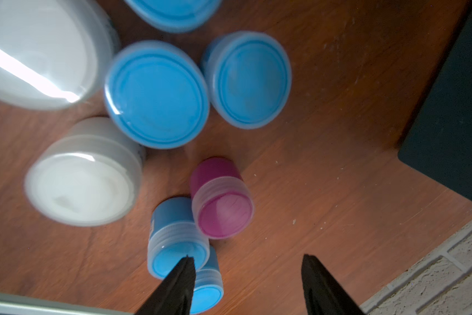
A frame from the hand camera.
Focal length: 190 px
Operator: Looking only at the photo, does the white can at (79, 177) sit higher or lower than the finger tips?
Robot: higher
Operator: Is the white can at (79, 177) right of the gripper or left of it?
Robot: left
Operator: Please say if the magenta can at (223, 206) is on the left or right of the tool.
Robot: left
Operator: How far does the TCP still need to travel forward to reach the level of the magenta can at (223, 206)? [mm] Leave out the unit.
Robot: 16
